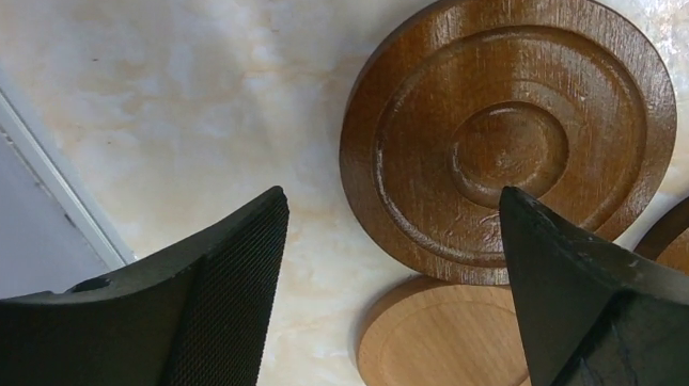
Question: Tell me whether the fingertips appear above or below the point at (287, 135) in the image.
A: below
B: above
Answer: A

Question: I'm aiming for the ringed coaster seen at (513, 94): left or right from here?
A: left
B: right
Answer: B

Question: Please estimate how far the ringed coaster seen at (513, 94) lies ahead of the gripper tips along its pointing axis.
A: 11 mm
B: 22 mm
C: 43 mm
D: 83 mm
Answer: B

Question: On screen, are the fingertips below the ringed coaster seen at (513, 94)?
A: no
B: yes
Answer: B

